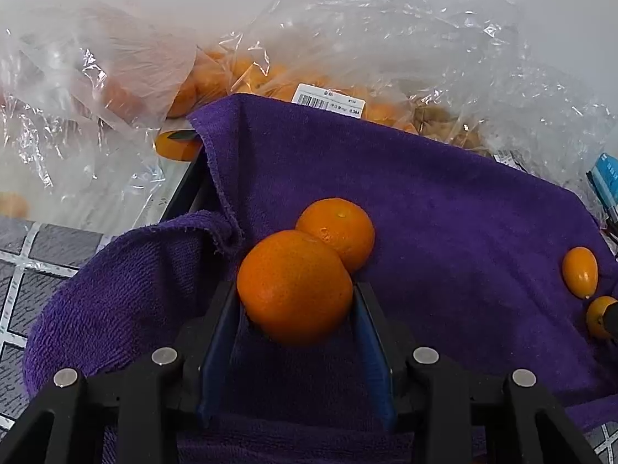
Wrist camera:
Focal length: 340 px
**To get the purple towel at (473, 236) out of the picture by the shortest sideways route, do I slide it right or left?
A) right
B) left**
A

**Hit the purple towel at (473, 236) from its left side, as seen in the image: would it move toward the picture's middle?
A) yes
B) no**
B

